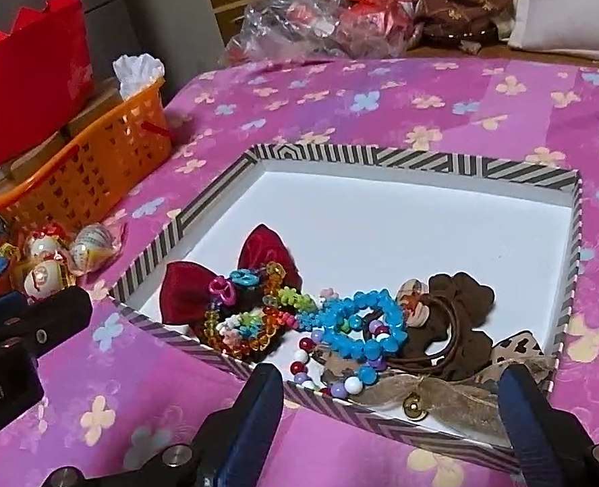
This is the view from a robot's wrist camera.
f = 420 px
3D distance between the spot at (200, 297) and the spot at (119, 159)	34 cm
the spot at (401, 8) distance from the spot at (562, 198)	73 cm
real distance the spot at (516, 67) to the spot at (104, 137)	60 cm
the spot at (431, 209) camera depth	33 cm
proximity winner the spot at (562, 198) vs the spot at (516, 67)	the spot at (562, 198)
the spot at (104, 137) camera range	51 cm
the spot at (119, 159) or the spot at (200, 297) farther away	the spot at (119, 159)
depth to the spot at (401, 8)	81 cm
